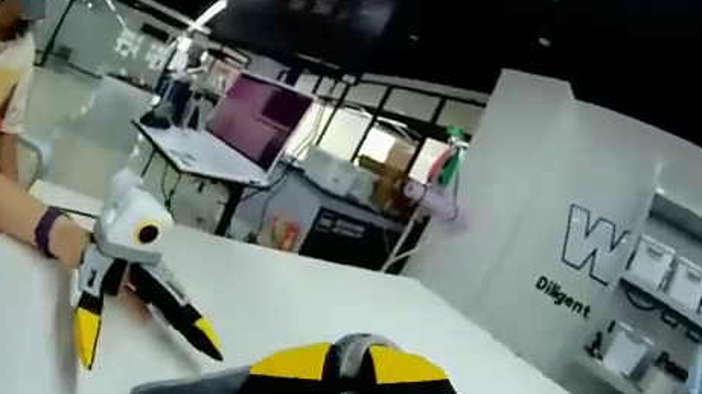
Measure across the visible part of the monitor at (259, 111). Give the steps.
Real size ≈ 21.6 cm
Endpoints: (236, 150), (278, 82)
Size in pixels = sqrt((278 - 236)^2 + (150 - 82)^2) = 80 px
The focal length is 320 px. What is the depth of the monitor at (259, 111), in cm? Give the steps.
Distance = focal length * real size / size in pixels = 320 * 21.6 / 80 = 86.4 cm
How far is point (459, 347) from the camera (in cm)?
70.9
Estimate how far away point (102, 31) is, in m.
4.150
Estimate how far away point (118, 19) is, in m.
4.267
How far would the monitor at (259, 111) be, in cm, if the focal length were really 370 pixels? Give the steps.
Distance = focal length * real size / size in pixels = 370 * 21.6 / 80 = 99.9 cm
